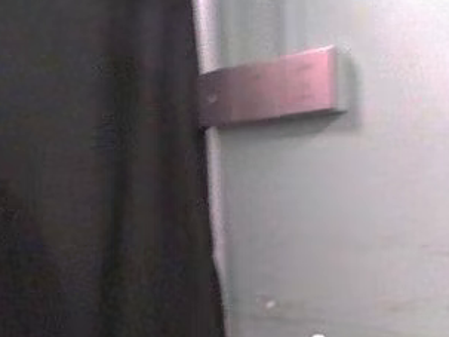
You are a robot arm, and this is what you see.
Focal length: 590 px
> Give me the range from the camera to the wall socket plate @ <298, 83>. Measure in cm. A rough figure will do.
It's 85 centimeters away.
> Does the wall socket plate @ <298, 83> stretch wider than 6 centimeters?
Yep.
